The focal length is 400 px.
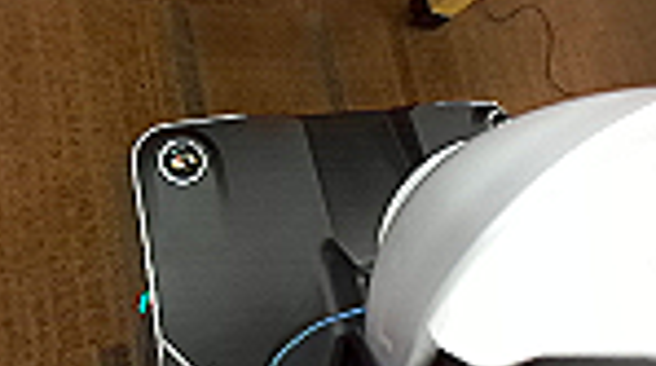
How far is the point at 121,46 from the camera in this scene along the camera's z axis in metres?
0.72

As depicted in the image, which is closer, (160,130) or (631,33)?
(160,130)

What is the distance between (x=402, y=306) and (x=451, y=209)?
45mm

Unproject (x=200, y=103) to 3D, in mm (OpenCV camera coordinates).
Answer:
(-251, -156, 774)

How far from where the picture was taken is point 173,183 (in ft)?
2.21

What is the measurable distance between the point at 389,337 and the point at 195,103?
69.8 centimetres

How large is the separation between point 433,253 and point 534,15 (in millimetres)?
1472

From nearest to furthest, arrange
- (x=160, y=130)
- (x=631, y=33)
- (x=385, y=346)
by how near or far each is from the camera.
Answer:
(x=385, y=346) < (x=160, y=130) < (x=631, y=33)

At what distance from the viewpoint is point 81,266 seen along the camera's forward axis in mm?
635

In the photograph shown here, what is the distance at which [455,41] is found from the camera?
115.2 centimetres

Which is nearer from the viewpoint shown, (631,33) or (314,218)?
(314,218)

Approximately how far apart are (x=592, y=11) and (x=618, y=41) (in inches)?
6.68

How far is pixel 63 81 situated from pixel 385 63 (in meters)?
0.71

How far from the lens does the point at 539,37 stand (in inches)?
52.66

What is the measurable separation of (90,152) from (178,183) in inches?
6.35

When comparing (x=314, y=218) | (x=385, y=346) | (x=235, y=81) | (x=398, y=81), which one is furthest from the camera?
(x=398, y=81)

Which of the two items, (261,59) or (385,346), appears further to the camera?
(261,59)

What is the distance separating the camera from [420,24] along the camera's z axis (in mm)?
1100

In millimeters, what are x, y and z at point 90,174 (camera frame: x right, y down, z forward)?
(-403, -15, 662)

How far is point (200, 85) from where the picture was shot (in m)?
0.78

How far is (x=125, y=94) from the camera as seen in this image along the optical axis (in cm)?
71.1

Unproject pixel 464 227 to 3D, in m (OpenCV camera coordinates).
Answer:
(0.052, 0.017, 0.156)

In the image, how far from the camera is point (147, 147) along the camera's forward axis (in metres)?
0.69
